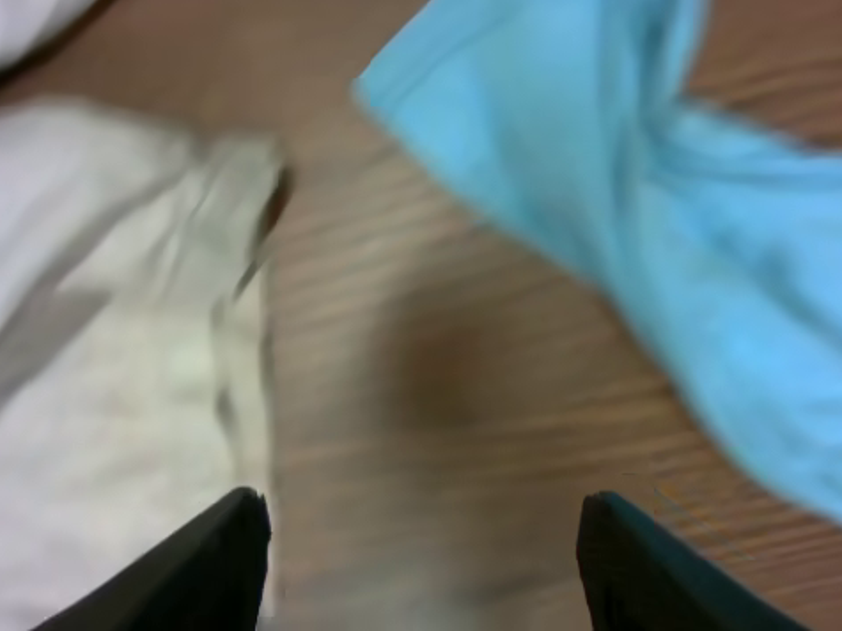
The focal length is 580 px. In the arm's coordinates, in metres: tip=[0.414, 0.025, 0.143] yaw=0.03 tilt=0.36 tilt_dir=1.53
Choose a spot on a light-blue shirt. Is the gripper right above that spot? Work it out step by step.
Light-blue shirt: at (782, 296)
Spot straight below the gripper: (414, 368)
Error right in the picture ≈ 0.149 m
Error up in the picture ≈ 0.032 m
Picture right, in the arm's axes = (cos(yaw), sin(yaw)) = (cos(0.03), sin(0.03)) = (1.000, 0.030)
Picture up, in the arm's axes = (-sin(yaw), cos(yaw)) = (-0.030, 1.000)
Move = error right × picture right + error up × picture up = 0.149 × (1.000, 0.030) + 0.032 × (-0.030, 1.000) = (0.148, 0.036) m
Target = tip + move = (0.414, 0.025) + (0.148, 0.036) = (0.562, 0.061) m
Distance to move = √(0.148² + 0.036²) = 0.152 m
Lined up (within 0.02 m)? 0.152 ≥ 0.02, so no
